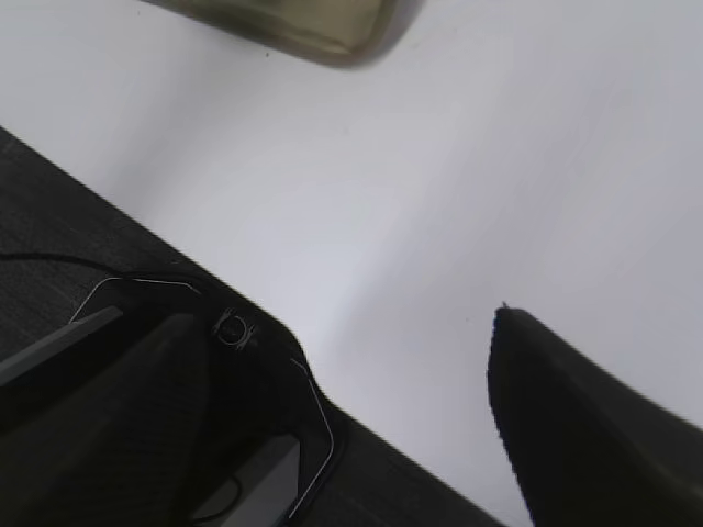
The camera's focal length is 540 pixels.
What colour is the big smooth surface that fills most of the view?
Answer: White
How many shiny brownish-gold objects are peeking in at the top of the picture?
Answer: Just one
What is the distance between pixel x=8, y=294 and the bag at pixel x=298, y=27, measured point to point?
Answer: 101.7 cm
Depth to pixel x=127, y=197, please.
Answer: 40.5 cm
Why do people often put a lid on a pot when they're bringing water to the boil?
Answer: A lid traps heat and steam, so the water boils faster and uses less energy.
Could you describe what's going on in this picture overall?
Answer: The view looks down on a mostly bare, pale tabletop, with part of a shiny object at the top edge. Dark shapes reach in from the bottom, and a black item with light piping and a cable sit beside the table over a dark floor.
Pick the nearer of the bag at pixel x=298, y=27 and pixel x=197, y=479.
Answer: the bag at pixel x=298, y=27
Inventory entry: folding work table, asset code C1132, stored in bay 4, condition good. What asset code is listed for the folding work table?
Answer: The asset code listed for the folding work table is C1132.
